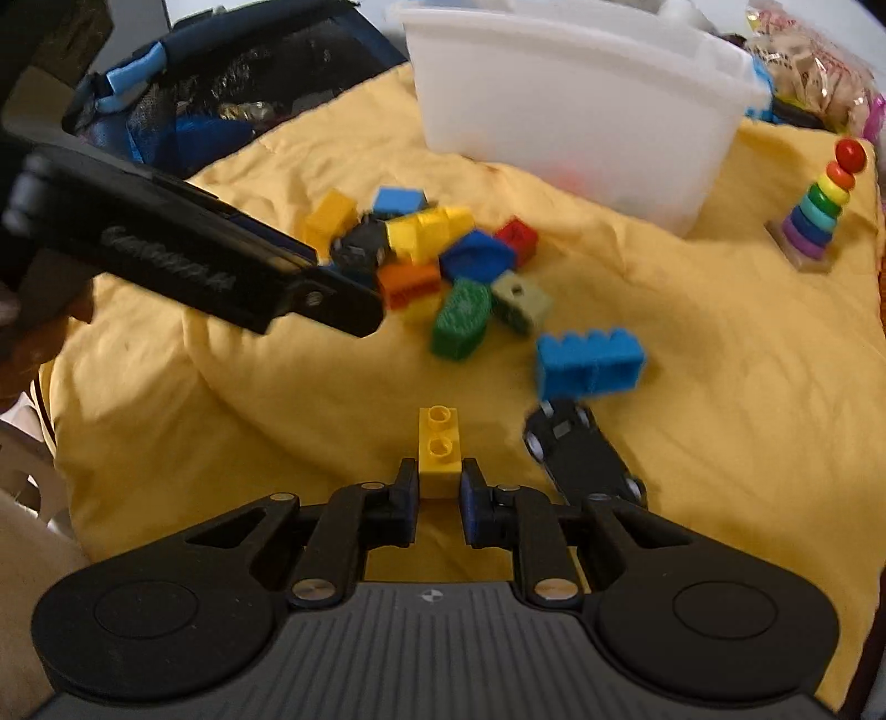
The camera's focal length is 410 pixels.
the blue brick near (x=478, y=258) depth estimate: 21.0 cm.
the yellow brick near (x=438, y=423) est. width: 1.3 cm.
est. distance the green block near (x=459, y=328) to the white plastic bin near (x=623, y=106): 16.5 cm.
width of the green block near (x=459, y=328) in scene: 2.2 cm.
measured depth of the white plastic bin: 18.3 cm.
the green block near (x=459, y=328) end-to-end length: 3.9 cm.
distance from the cloth near (x=752, y=428) to the blue brick near (x=478, y=258): 16.8 cm.
